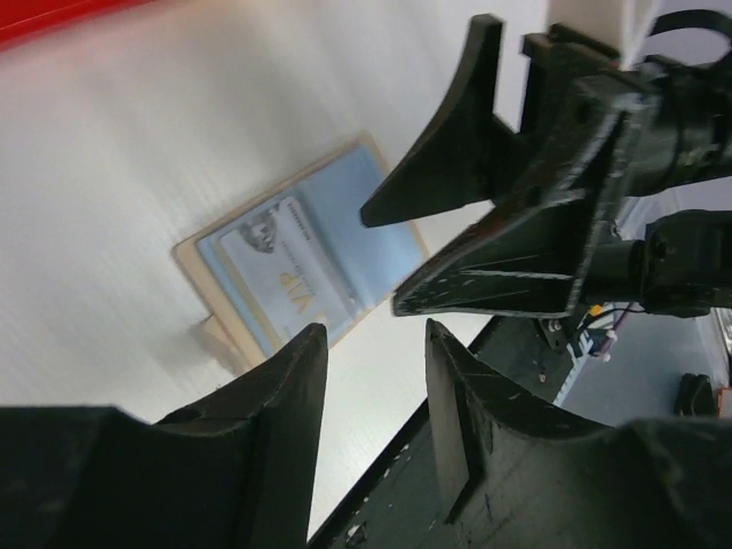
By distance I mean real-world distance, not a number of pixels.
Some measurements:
The point at <335, 448> and the point at <708, 149> are 261 millimetres apart.
Measured from the camera, the point at <708, 149> is 199 millimetres away.
Measured from the camera, the point at <227, 277> is 245 millimetres away.
In camera coordinates, the point at <335, 448> has a depth of 291 millimetres.
